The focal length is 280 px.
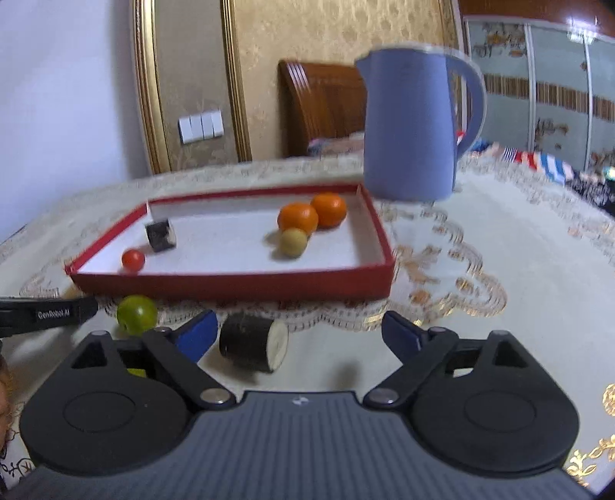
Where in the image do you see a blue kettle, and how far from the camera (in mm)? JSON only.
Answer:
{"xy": [413, 127], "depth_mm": 356}

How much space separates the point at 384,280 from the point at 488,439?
0.584 ft

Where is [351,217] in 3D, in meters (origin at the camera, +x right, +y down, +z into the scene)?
(0.065, -0.032, 0.352)

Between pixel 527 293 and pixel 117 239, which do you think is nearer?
pixel 527 293

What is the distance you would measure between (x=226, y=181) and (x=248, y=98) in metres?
0.749

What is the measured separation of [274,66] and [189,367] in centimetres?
137.1

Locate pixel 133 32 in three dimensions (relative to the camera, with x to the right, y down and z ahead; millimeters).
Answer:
(-590, -748, 680)

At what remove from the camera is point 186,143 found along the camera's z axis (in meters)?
0.979

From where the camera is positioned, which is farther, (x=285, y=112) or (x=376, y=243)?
(x=285, y=112)

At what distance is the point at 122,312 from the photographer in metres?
0.190

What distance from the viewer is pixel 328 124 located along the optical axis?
1285mm

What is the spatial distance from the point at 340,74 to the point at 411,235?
4.421ft

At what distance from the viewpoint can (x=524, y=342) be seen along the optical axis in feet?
0.505

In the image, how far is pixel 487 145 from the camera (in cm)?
180.5

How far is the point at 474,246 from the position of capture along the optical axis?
0.899 feet

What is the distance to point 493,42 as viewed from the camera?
2.177 meters

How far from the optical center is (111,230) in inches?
12.60

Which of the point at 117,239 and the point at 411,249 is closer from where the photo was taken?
the point at 411,249

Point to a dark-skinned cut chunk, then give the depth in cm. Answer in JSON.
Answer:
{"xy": [254, 346], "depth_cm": 13.7}
